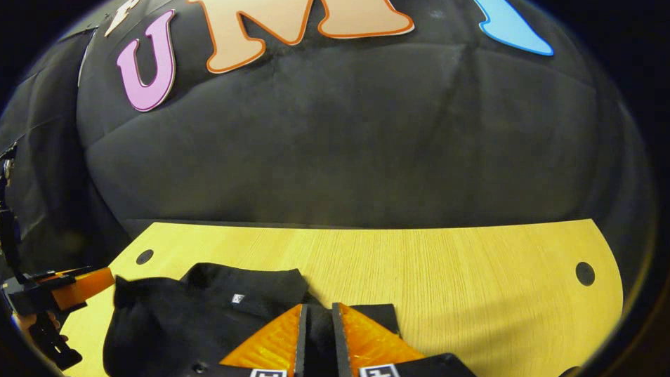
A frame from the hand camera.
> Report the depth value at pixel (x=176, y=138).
Approximately 406 millimeters
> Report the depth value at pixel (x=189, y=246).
Approximately 368 millimeters
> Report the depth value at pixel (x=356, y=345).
Approximately 80 millimeters
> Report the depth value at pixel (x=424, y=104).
Approximately 339 millimeters
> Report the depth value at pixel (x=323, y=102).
Approximately 362 millimeters
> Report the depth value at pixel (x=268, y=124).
Approximately 390 millimeters
